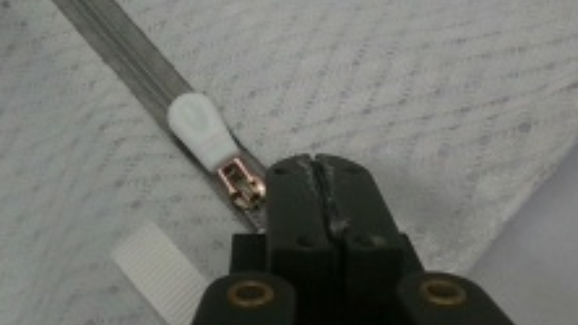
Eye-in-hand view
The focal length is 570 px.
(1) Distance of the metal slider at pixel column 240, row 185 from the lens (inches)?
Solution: 4.0 in.
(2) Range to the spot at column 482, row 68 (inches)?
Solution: 4.8 in.
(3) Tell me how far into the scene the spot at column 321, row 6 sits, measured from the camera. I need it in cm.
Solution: 13.8 cm.
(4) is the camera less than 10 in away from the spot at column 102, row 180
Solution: Yes.
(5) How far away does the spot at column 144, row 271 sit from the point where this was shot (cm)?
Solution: 8.2 cm.
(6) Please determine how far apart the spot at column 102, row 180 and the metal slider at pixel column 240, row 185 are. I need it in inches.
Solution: 1.1 in.
